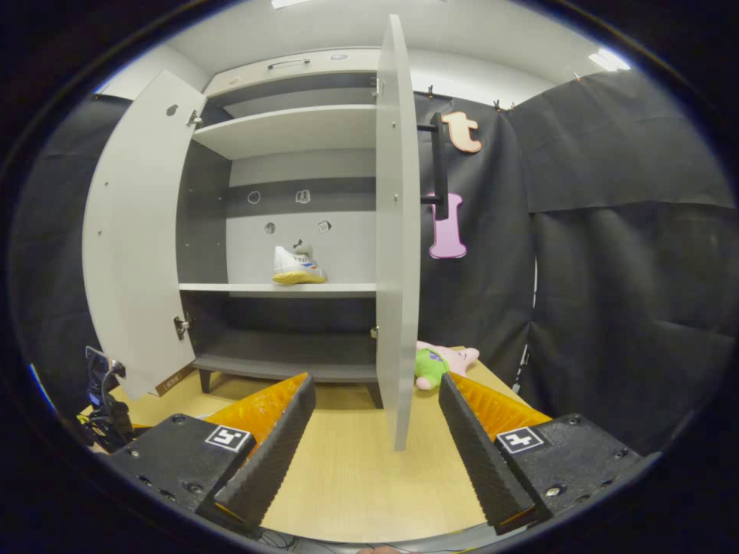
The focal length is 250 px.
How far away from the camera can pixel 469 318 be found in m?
1.00

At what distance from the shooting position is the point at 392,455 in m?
0.34

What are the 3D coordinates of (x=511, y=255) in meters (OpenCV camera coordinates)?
(0.631, -0.115, 0.965)

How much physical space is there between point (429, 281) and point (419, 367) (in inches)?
17.13

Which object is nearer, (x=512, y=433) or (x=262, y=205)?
(x=512, y=433)

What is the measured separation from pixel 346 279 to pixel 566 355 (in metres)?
0.99

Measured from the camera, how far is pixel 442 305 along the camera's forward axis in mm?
989

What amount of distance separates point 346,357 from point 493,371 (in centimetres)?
89.2

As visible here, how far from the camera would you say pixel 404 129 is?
0.616 feet

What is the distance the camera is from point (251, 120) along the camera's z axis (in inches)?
16.75

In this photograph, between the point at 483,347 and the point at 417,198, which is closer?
the point at 417,198

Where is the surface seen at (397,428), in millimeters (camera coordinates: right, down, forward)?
(32, 205, 240)

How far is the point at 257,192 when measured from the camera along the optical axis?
685mm

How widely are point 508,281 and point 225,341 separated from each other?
1.12 metres

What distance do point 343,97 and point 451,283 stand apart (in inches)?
34.92

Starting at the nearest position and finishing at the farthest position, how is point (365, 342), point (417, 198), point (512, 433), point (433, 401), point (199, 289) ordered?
1. point (512, 433)
2. point (417, 198)
3. point (199, 289)
4. point (433, 401)
5. point (365, 342)

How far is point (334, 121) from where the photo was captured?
19.40 inches

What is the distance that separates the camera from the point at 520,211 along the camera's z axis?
3.088ft

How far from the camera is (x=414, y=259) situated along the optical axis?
0.20 m

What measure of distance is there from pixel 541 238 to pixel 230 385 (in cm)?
132.1

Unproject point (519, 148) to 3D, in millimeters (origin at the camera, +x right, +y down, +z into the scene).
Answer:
(750, -742, 906)

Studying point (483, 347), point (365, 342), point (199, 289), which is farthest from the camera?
point (483, 347)

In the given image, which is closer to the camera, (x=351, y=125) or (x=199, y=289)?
(x=199, y=289)
